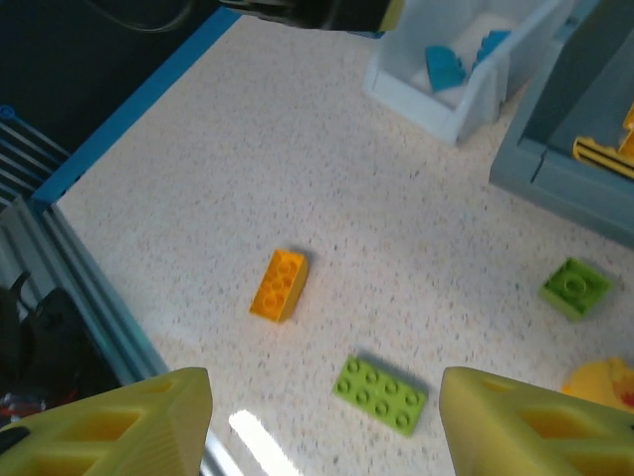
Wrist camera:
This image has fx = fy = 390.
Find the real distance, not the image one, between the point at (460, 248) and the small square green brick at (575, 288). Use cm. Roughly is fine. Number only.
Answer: 9
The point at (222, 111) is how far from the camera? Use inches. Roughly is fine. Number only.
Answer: 20
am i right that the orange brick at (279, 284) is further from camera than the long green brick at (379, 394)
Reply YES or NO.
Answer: YES.
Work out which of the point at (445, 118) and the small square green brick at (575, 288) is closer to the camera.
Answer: small square green brick at (575, 288)
